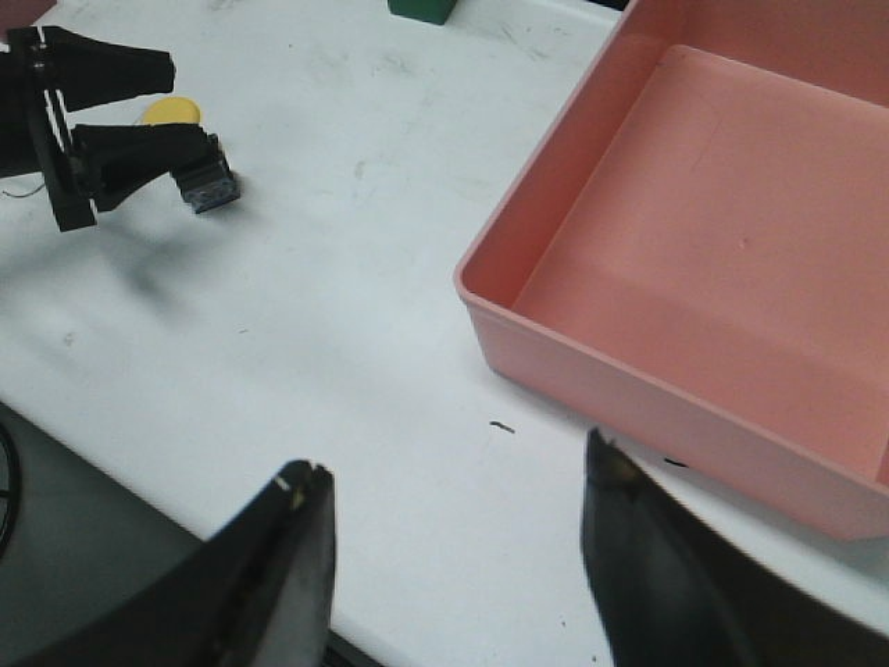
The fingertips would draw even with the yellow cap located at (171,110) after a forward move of 347 mm.
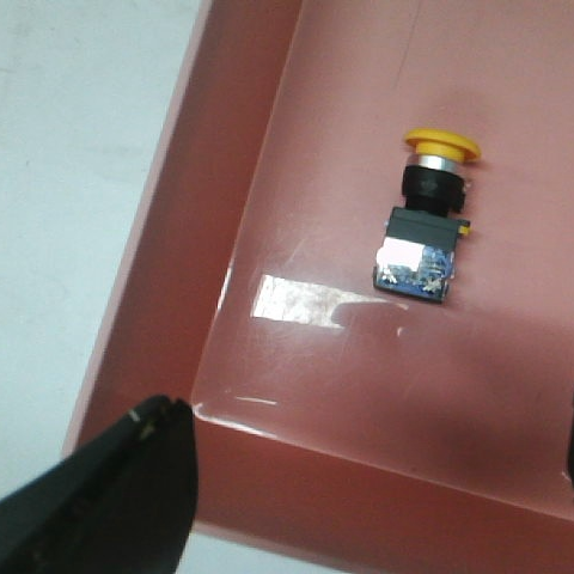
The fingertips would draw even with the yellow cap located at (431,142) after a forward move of 179 mm.
